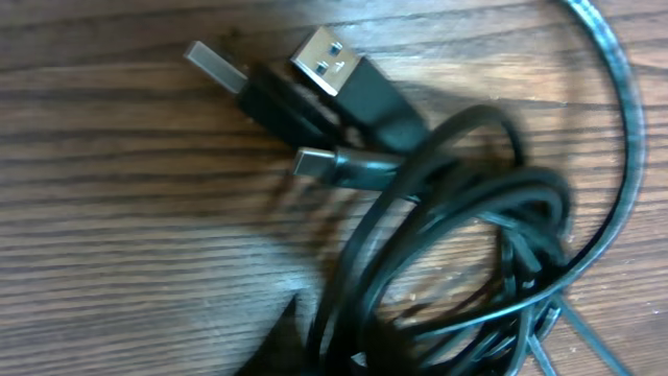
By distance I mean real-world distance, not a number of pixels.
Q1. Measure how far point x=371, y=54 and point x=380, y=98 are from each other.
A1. 0.5 inches

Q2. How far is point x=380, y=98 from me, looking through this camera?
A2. 3.5 inches

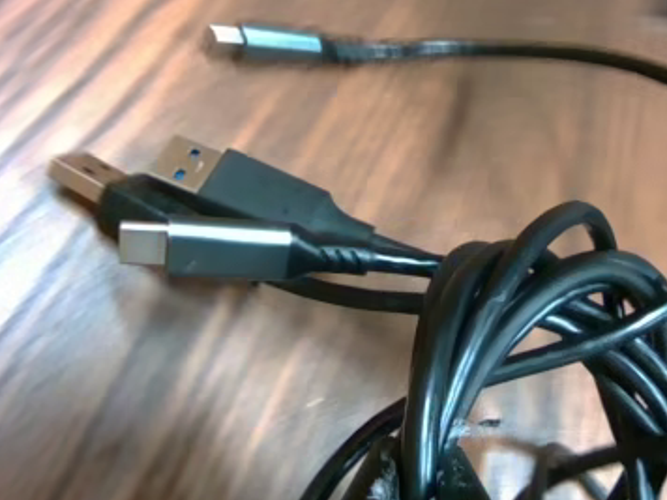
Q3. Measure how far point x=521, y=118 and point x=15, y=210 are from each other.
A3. 5.8 inches

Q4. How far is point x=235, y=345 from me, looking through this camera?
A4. 5.8 inches

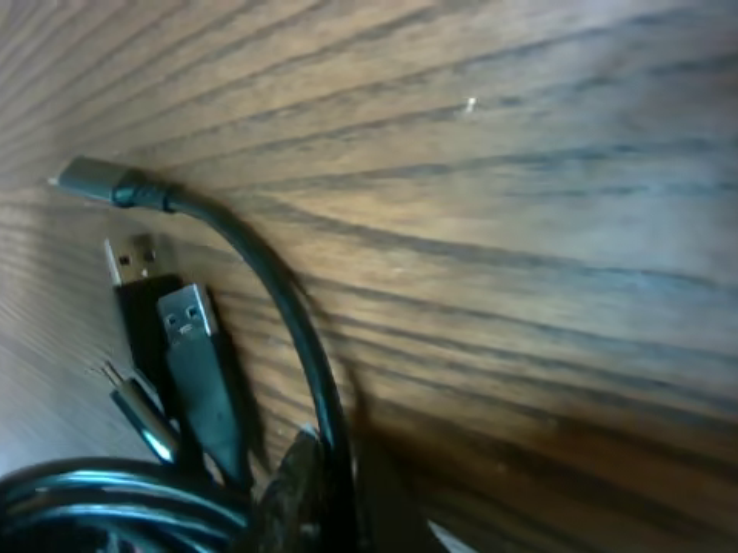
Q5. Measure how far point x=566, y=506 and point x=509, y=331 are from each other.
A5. 1.1 inches

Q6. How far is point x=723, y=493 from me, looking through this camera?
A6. 2.4 inches

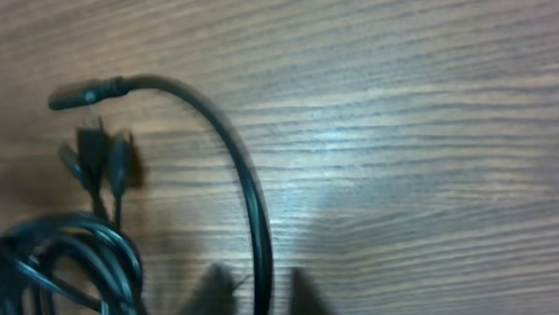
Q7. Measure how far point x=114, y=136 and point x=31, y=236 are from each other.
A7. 3.3 inches

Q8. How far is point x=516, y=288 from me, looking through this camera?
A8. 7.8 inches

